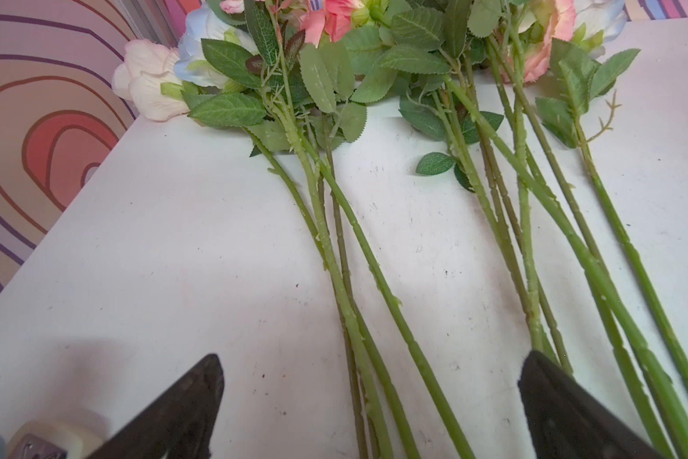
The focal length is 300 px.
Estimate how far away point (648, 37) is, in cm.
32.7
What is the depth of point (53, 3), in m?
0.278
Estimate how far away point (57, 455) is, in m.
0.131
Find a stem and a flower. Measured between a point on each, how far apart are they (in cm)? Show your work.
Stem: at (466, 453), depth ≈ 12.8 cm
Flower: at (144, 71), depth ≈ 25.2 cm
Gap across the image ≈ 30.7 cm
Depth gap = 25.2 - 12.8 = 12.4 cm
Straight-line distance = √(gap across the image² + depth gap²) = √(30.7² + 12.4²) = 33.1 cm
